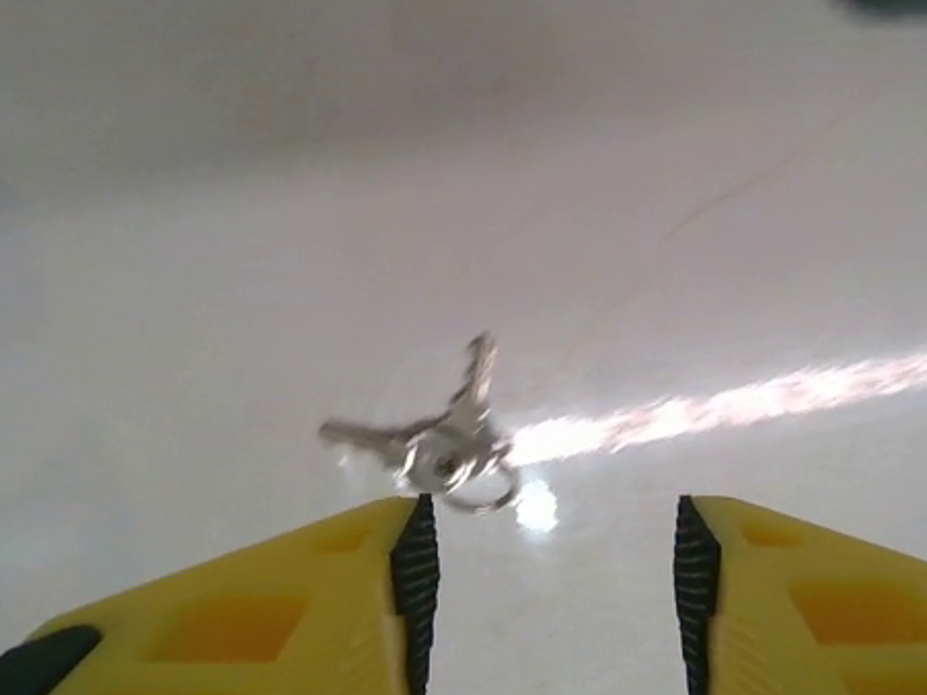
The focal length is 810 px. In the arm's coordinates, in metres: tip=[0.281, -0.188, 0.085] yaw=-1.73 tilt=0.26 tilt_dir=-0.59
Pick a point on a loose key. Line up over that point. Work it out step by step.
Loose key: at (434, 432)
Spot straight below the gripper: (515, 334)
Error right in the picture ≈ -0.017 m
Error up in the picture ≈ -0.021 m
Picture right, in the arm's axes = (cos(yaw), sin(yaw)) = (cos(-1.73), sin(-1.73)) = (-0.159, -0.987)
Picture up, in the arm's axes = (-sin(yaw), cos(yaw)) = (0.987, -0.159)
Move = error right · picture right + error up · picture up = -0.017 · (-0.159, -0.987) + (-0.021) · (0.987, -0.159) = (-0.018, 0.020) m
New position = tip + move = (0.281, -0.188) + (-0.018, 0.020) = (0.263, -0.168) m
Distance to move = √((-0.018)² + 0.020²) = 0.027 m
Lined up before the move (within 0.02 m)? 0.027 ≥ 0.02, so no
